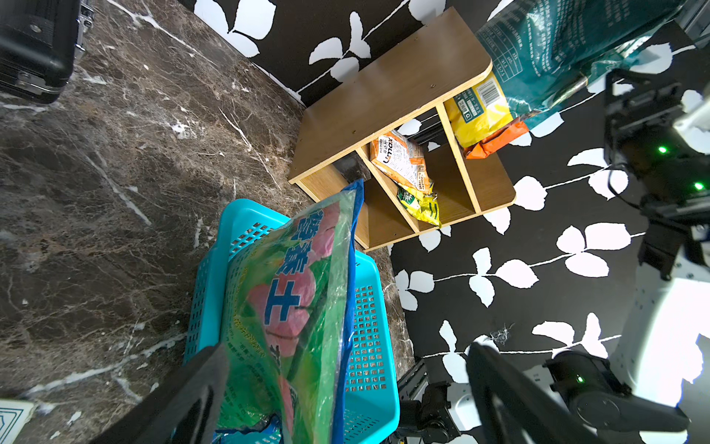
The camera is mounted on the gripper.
Operator: Which gripper-frame move puts the fingers right at the blue perforated basket at (377,384)? A rough figure will do.
Robot: right by 50 mm; down by 348 mm; forward by 198 mm
